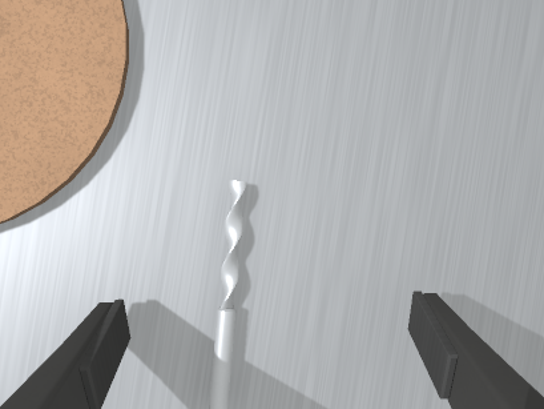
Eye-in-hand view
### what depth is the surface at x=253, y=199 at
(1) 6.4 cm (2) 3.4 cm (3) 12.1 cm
(3)

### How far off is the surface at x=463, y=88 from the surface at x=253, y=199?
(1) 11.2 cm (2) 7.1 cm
(2)

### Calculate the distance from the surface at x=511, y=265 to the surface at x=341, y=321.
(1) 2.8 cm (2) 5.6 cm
(2)

